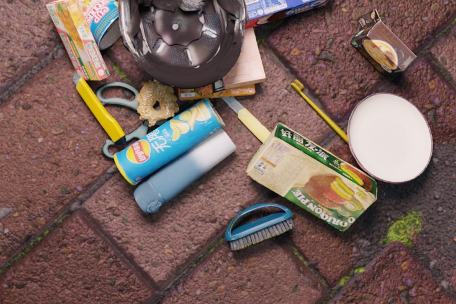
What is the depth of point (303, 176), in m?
1.102
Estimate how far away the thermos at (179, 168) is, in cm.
112.1
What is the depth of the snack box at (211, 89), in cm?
114.5
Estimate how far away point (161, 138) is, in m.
1.055
